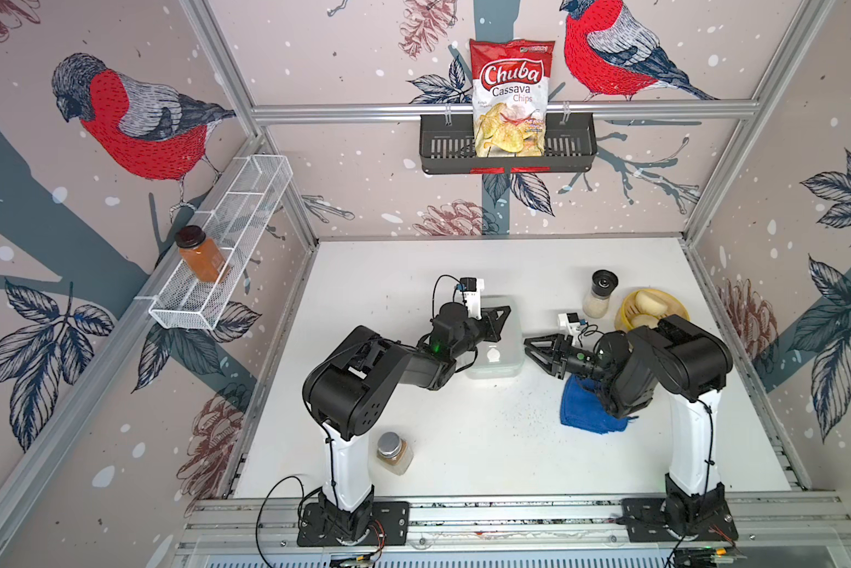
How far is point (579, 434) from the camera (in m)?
0.85
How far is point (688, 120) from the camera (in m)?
1.02
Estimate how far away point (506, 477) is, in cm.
80.2
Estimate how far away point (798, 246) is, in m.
0.88
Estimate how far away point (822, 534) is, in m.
0.74
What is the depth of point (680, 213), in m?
1.23
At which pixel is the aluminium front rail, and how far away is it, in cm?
(270, 522), 76.1 cm
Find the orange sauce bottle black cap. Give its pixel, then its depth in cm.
(200, 255), 67.3 cm
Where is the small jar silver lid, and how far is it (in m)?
(390, 444), 0.740 m
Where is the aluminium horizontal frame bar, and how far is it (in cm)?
(260, 112), 94.2 cm
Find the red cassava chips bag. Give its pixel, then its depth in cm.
(510, 78), 86.4 cm
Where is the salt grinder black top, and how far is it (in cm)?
(604, 282), 97.7 cm
